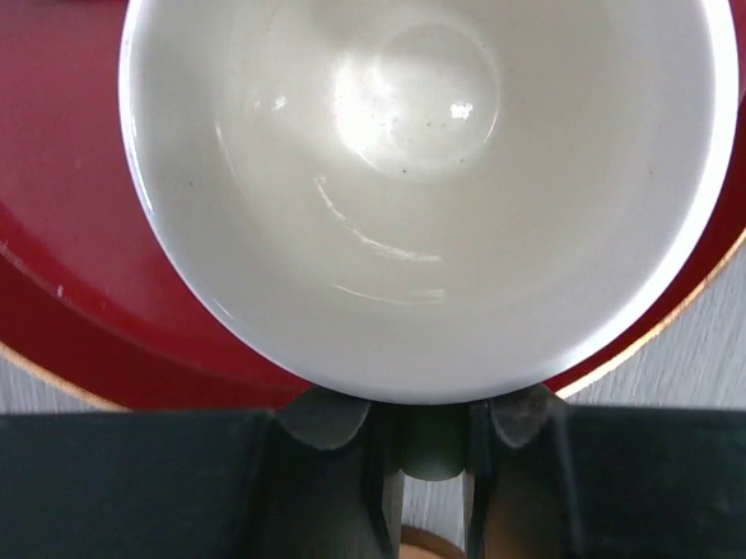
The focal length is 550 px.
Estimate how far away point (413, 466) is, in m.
0.11
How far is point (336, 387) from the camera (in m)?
0.09
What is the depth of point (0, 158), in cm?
17.7
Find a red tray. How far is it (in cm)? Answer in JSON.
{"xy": [33, 259], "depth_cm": 18.8}
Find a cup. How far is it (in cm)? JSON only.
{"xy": [427, 120], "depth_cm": 13.2}
